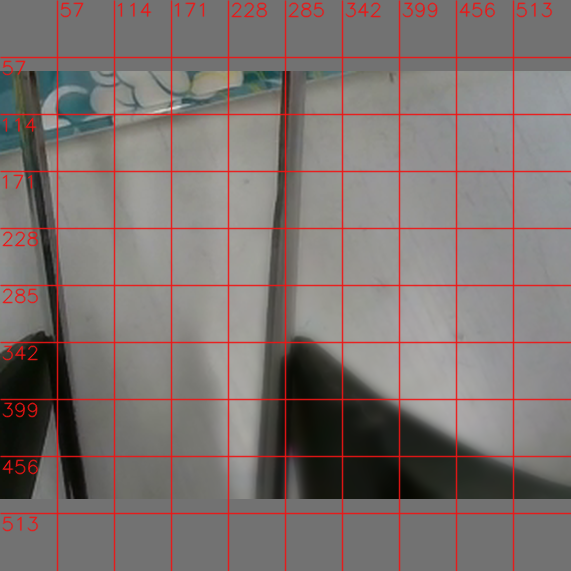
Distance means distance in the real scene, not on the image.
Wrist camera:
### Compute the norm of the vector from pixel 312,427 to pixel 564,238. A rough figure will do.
approximately 17 cm

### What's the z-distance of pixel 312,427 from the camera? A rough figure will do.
approximately 12 cm

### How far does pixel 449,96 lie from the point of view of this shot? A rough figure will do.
approximately 25 cm

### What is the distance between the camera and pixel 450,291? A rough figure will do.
approximately 24 cm

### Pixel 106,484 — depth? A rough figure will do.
approximately 20 cm

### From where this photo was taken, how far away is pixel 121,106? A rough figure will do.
approximately 22 cm

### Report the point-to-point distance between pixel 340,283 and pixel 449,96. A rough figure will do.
approximately 8 cm

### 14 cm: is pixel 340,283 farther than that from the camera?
yes

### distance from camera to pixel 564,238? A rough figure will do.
approximately 25 cm

